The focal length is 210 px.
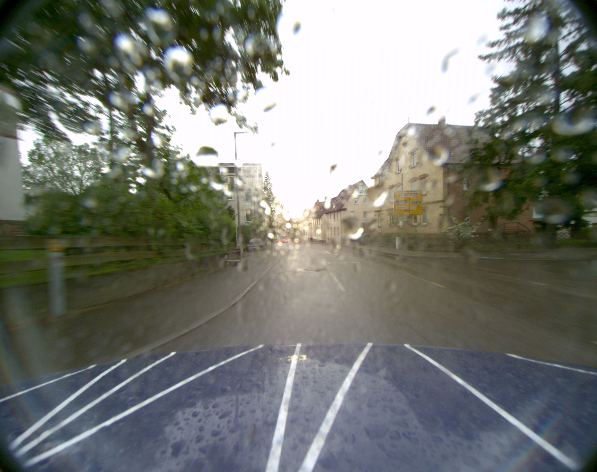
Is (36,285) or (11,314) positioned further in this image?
(36,285)

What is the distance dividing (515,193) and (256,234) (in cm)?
2499

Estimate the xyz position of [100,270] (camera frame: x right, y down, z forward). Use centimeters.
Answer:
(-473, 75, 498)

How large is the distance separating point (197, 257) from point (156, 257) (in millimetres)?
2299

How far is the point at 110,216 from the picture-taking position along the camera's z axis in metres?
5.34

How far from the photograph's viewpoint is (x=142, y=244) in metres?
6.13

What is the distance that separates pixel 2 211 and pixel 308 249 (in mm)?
21889

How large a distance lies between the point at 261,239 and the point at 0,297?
74.7 ft

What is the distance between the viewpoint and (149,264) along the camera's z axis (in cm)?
625

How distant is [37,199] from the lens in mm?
4583

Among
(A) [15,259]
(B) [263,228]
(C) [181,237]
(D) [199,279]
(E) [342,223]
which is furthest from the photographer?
(E) [342,223]

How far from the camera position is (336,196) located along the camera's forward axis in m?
51.6

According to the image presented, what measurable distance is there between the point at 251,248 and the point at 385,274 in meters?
18.0

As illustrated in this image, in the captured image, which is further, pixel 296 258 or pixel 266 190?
pixel 266 190

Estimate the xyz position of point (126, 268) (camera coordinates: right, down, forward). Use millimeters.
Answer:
(-4624, 815, 5602)

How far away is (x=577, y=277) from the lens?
6884 millimetres

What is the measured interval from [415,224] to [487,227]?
18.9 ft

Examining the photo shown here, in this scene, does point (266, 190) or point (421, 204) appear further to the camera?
point (266, 190)

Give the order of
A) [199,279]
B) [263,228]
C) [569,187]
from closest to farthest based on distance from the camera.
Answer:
[199,279]
[569,187]
[263,228]

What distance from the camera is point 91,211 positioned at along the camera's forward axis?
492cm

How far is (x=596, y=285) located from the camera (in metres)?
5.76

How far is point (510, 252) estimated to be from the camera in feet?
38.7

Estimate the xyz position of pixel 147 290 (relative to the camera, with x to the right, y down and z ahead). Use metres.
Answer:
(-4.12, 1.40, 5.68)
